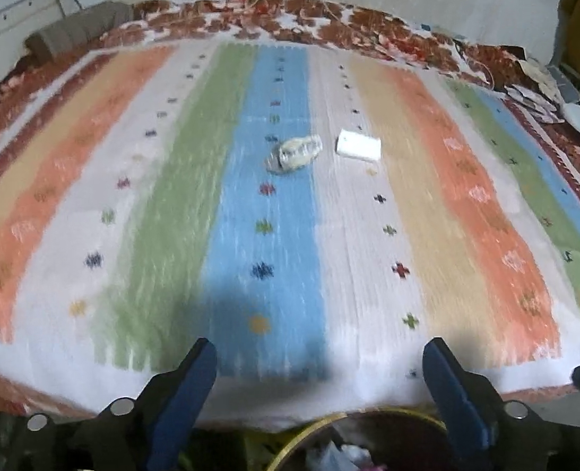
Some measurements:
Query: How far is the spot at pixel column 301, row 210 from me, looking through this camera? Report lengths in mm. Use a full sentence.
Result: Relative to the camera, the spot at pixel column 301, row 210 sits at a depth of 380 millimetres.
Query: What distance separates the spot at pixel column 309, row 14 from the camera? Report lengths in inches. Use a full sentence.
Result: The z-distance from the camera to the spot at pixel column 309, row 14 is 36.9 inches.
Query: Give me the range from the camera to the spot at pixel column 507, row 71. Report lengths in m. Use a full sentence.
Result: In camera coordinates, the spot at pixel column 507, row 71 has a depth of 0.910 metres.
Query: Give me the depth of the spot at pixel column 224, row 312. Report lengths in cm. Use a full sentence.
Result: The z-distance from the camera to the spot at pixel column 224, row 312 is 28.7 centimetres.
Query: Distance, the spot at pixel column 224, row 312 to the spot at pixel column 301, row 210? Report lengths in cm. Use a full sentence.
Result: A string stretched from the spot at pixel column 224, row 312 to the spot at pixel column 301, row 210 would measure 15.4 centimetres.
